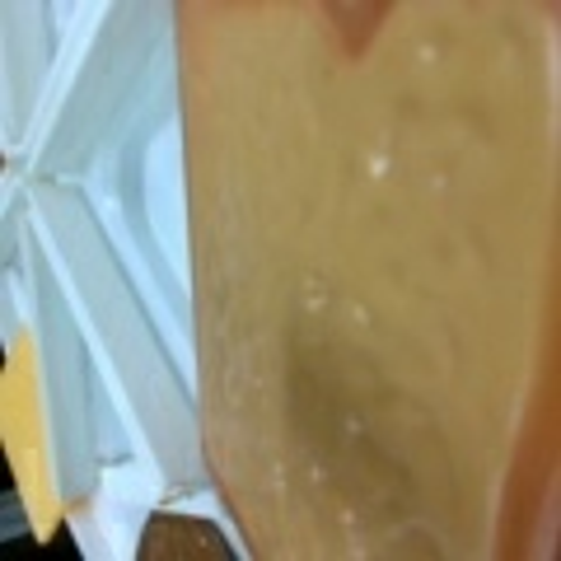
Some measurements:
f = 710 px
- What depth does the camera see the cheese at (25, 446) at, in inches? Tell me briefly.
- Maybe 10.1 in.
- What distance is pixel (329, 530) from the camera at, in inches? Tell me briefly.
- About 2.8 in.
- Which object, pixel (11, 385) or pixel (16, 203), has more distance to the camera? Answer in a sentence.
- Pixel (11, 385) is further away.
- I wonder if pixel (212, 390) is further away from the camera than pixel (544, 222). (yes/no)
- Yes
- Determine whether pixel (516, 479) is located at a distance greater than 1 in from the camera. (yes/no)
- Yes
